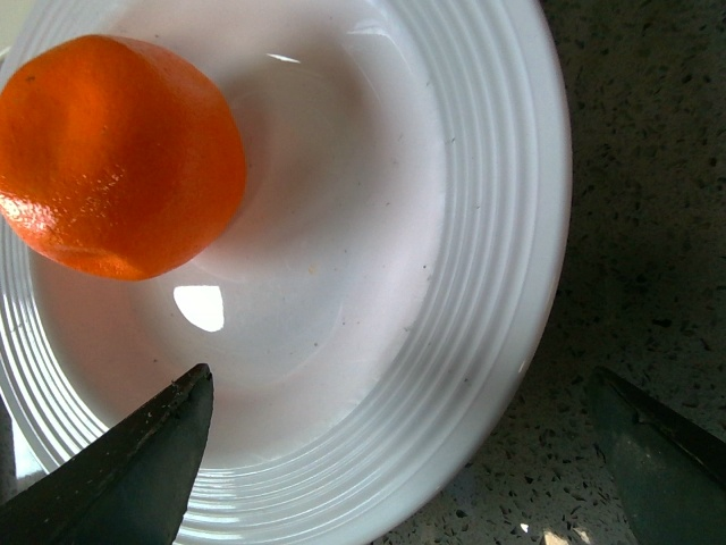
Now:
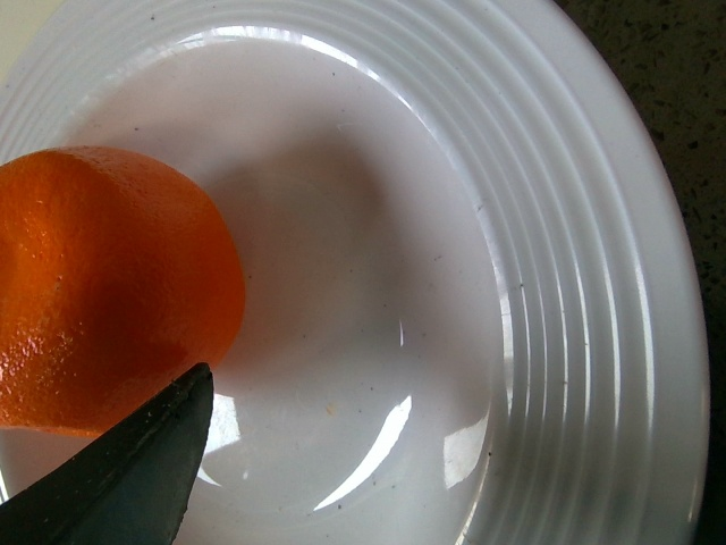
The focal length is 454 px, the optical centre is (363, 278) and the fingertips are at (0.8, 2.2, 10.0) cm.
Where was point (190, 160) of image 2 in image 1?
[204, 61]
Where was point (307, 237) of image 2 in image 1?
[299, 130]
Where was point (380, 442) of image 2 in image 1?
[350, 291]
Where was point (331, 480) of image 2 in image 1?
[310, 325]
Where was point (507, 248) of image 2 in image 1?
[445, 113]
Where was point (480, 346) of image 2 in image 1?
[426, 204]
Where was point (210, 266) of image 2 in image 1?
[220, 140]
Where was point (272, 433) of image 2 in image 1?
[264, 291]
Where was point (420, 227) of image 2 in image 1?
[388, 116]
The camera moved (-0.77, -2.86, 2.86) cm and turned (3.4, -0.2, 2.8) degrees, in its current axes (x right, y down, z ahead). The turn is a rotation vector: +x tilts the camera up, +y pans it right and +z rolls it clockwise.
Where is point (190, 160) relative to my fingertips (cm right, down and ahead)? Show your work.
In image 1: (204, 61)
Lens distortion: small
Corrected for the turn = (204, 61) rotated by (-3.4, 0.2, -2.8) degrees = (200, 101)
Shift in y = 101 - 160 = -59 px
Pixels from centre = 101 - 278 = -177 px
Depth = (focal length * move down - pixels from centre * move ahead) / shift = (454 * (-2.86) - (-177) * 2.86) / (-59) = (-1298.44 - (-506.22)) / (-59) = -792.22 / (-59) = 13.4 cm
Right of the camera = (x - centre x) * depth / focal length = (190 - 363) * 13.4 / 454 = -5.1 cm
Down from the camera = (y - centre y) * depth / focal length = (160 - 278) * 13.4 / 454 = -3.5 cm
From the fingertips = (right, down, depth) - fingertips = (-5.1, -3.5, 13.4) - (0.8, 2.2, 10.0) = (-5.9, -5.7, 3.4) cm
Between the fingers? no
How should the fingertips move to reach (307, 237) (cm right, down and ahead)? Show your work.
In image 1: (299, 130)
Lens distortion: small
Corrected for the turn = (299, 130) rotated by (-3.4, 0.2, -2.8) degrees = (295, 163)
Shift in y = 163 - 237 = -74 px
Pixels from centre = 163 - 278 = -115 px
Depth = (focal length * move down - pixels from centre * move ahead) / shift = (454 * (-2.86) - (-115) * 2.86) / (-74) = (-1298.44 - (-328.9)) / (-74) = -969.54 / (-74) = 13.1 cm
Right of the camera = (x - centre x) * depth / focal length = (307 - 363) * 13.1 / 454 = -1.6 cm
Down from the camera = (y - centre y) * depth / focal length = (237 - 278) * 13.1 / 454 = -1.2 cm
From the fingertips = (right, down, depth) - fingertips = (-1.6, -1.2, 13.1) - (0.8, 2.2, 10.0) = (-2.4, -3.4, 3.1) cm
Between the fingers? no
